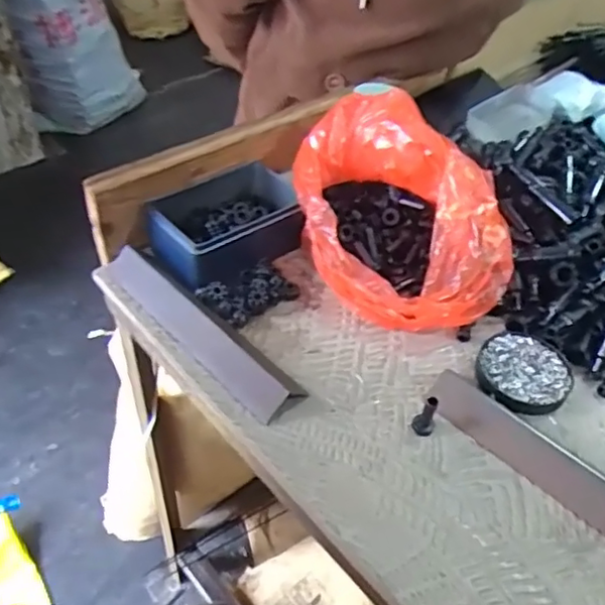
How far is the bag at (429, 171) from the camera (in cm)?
62.2
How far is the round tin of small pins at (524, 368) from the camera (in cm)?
56.5
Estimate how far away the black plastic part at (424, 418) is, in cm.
50.9
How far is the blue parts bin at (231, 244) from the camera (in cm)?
65.4
